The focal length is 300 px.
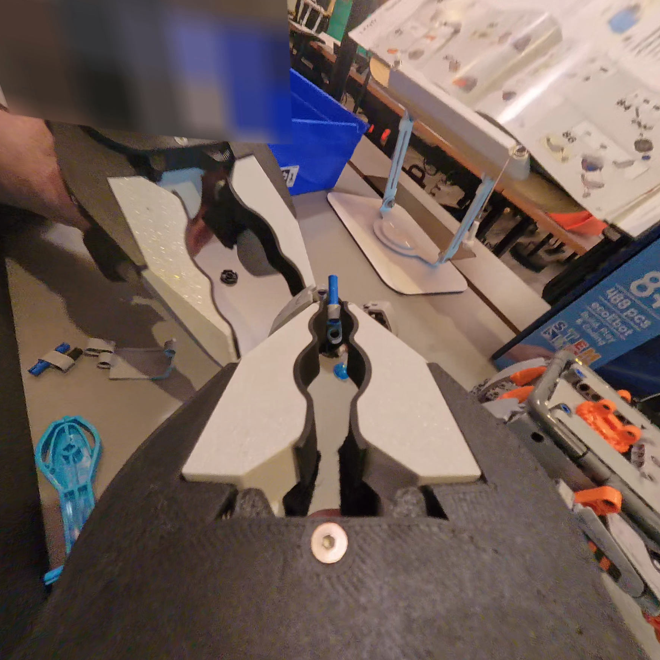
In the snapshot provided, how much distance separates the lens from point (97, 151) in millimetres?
130

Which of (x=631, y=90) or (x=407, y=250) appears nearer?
(x=631, y=90)

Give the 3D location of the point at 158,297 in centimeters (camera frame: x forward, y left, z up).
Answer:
(14.0, 7.8, 1.5)

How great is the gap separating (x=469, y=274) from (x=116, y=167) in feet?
1.60

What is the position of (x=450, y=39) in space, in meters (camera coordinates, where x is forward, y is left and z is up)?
(0.357, -0.142, 0.339)

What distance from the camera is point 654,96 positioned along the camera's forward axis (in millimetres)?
269

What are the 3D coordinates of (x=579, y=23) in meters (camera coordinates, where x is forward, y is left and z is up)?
(0.315, -0.259, 0.317)

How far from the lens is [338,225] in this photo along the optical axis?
435 mm

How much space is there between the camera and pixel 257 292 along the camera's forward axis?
29.3cm

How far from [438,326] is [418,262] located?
0.402 feet

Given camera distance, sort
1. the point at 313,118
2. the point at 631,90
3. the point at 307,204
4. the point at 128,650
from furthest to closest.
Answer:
1. the point at 313,118
2. the point at 307,204
3. the point at 631,90
4. the point at 128,650

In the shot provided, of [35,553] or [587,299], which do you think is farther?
[587,299]

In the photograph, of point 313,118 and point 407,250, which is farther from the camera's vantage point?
point 313,118

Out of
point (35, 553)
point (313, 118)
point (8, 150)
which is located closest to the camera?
point (35, 553)

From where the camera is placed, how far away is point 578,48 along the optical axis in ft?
0.98

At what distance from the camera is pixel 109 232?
0.13m

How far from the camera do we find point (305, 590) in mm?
44

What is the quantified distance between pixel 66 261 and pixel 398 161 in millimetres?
416

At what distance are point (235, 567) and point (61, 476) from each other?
16.6 centimetres

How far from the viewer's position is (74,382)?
0.616ft

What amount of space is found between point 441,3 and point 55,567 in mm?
624

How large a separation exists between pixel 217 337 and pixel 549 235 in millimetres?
3489

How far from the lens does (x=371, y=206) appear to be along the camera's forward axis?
1.675 feet
